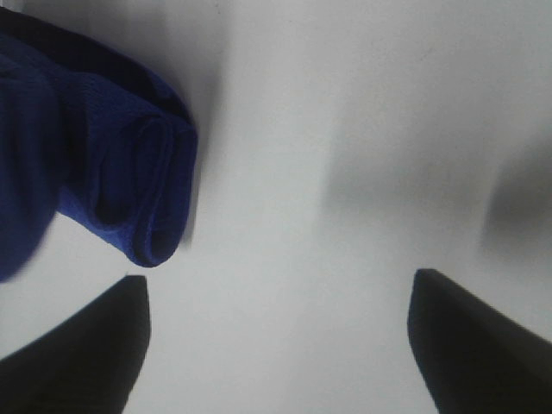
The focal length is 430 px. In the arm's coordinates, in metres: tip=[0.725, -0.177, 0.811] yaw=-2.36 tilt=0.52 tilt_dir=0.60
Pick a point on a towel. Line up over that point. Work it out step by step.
Towel: at (144, 193)
Where the gripper would land: (349, 234)
Offset right in the image ≈ -0.084 m
Offset up in the image ≈ 0.010 m
Image right, in the arm's axes = (cos(yaw), sin(yaw)) = (cos(-2.36), sin(-2.36)) = (-0.710, -0.704)
Image up, in the arm's axes = (-sin(yaw), cos(yaw)) = (0.704, -0.710)
Move = offset right · image right + offset up · image up = -0.084 · (-0.710, -0.704) + 0.010 · (0.704, -0.710) = (0.067, 0.052) m
New position = tip + move = (0.725, -0.177) + (0.067, 0.052) = (0.792, -0.125) m
Length of the move = √(0.067² + 0.052²) = 0.085 m
Lined up before the move (within 0.02 m)? 0.085 ≥ 0.02, so no
